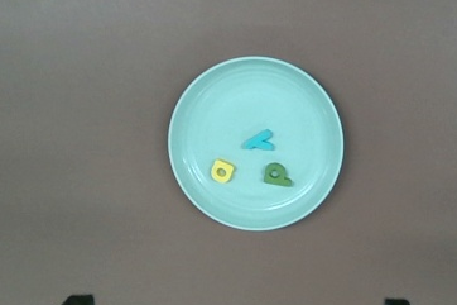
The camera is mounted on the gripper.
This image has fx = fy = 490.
Grasp planning: width of the blue plate?
0.198m.

distance from camera to the blue plate?
0.568m.

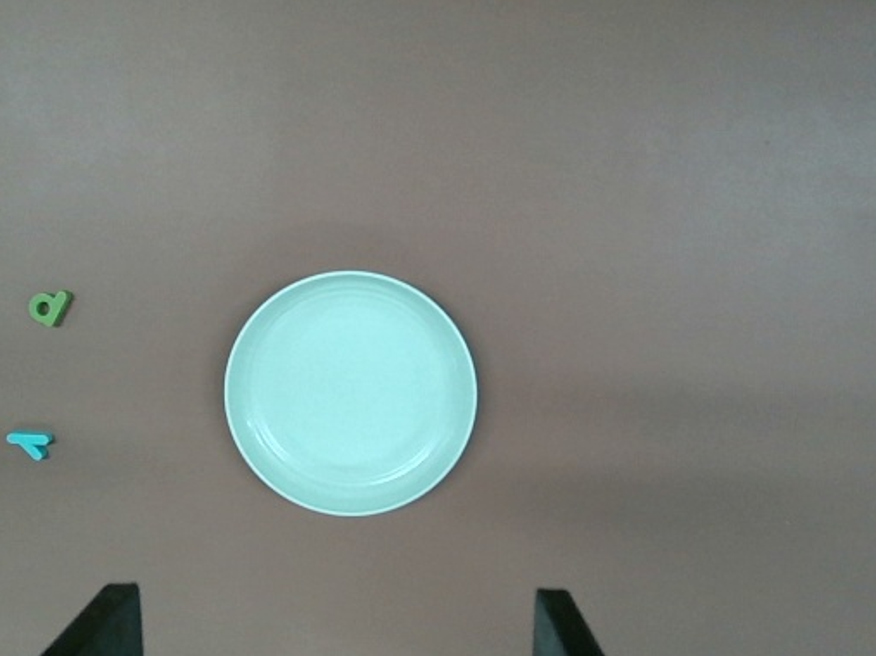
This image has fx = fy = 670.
distance from camera to the blue plate?
0.542m.

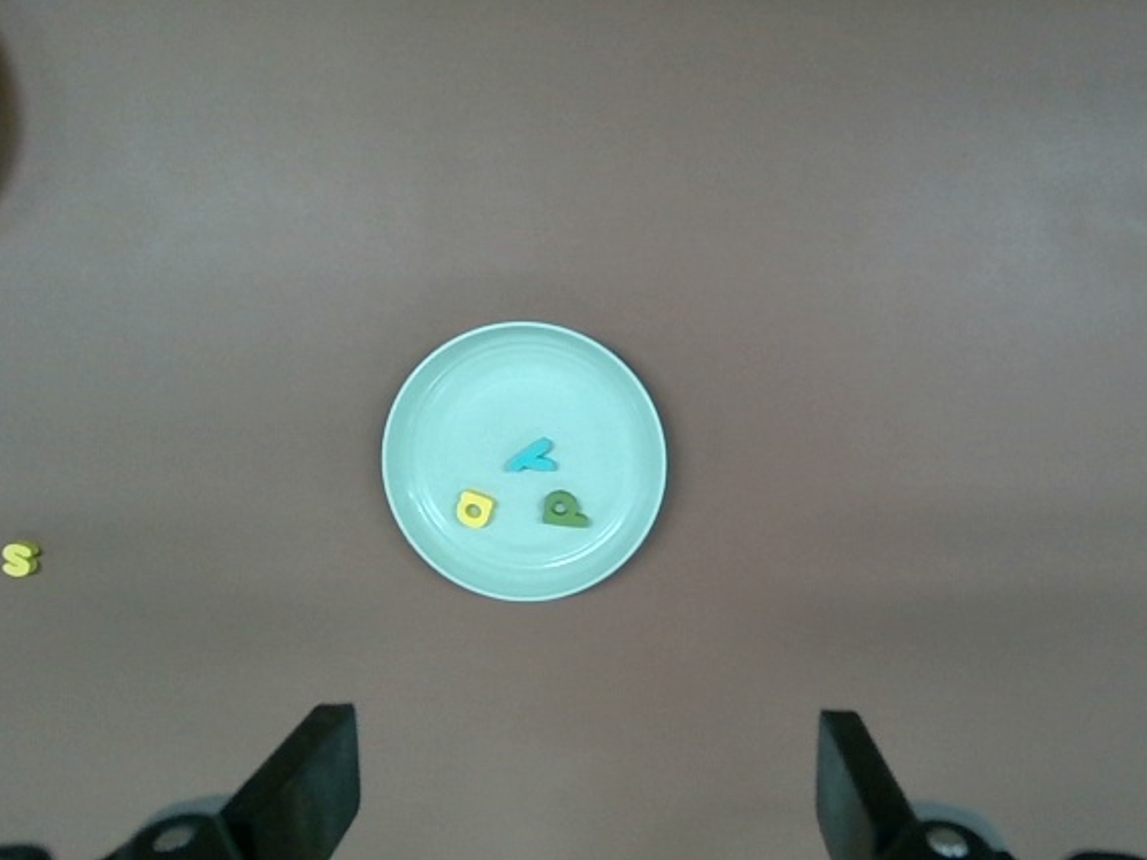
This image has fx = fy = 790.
distance from camera to the blue plate?
0.565m.

